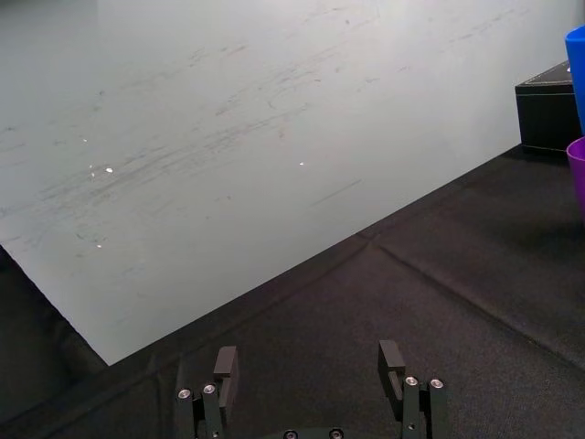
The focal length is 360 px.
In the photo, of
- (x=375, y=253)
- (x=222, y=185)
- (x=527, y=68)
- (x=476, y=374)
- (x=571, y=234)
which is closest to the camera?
(x=476, y=374)

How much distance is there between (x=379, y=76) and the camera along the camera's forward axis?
0.70 meters

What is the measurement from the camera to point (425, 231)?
1.676ft

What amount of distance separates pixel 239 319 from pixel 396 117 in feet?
1.64

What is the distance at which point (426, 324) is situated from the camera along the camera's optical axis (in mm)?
364

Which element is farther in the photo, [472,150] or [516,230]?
[472,150]

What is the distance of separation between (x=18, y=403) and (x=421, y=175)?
85.6 centimetres

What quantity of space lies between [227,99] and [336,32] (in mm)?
232

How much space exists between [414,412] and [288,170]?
1.937 feet

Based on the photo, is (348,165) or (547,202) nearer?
(547,202)

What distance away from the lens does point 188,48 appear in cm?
58.6

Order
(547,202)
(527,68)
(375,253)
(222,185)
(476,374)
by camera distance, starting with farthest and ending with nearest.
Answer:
(527,68), (222,185), (375,253), (547,202), (476,374)

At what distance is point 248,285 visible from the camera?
2.414ft

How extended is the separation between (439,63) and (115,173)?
65.4 centimetres

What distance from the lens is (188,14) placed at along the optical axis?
0.57 meters

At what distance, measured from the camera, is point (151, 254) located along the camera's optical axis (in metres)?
0.66

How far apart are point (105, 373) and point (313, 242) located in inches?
16.89

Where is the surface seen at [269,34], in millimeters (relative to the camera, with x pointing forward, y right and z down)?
(615, -45, -316)

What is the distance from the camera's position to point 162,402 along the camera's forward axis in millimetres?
442

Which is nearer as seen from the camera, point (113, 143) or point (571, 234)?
point (571, 234)

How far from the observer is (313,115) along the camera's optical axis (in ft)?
2.23

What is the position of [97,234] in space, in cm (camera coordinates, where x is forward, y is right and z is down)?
(62.6, -34.4, 2.6)

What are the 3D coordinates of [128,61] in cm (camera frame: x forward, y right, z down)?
(57.0, -26.5, -25.0)
